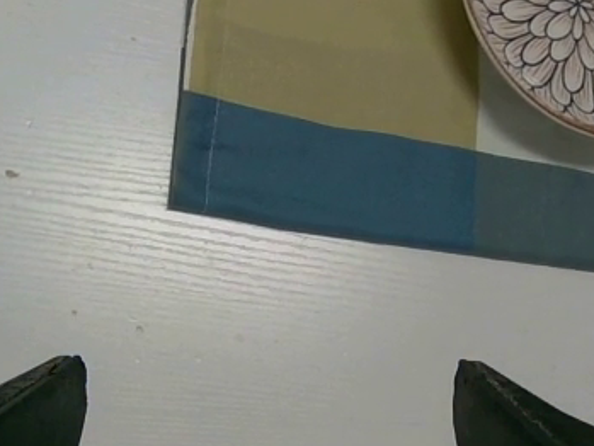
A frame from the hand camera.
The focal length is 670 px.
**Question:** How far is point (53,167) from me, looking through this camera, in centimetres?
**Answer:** Maybe 36.0 cm.

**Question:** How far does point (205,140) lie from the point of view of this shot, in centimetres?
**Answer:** I'd estimate 38.1 cm.

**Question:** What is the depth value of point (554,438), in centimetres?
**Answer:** Around 9.3 cm.

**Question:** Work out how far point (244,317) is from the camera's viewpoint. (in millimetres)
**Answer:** It's roughly 367 mm from the lens.

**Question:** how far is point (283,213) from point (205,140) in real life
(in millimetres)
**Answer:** Around 60 mm, point to point.

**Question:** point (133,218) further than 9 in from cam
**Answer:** Yep

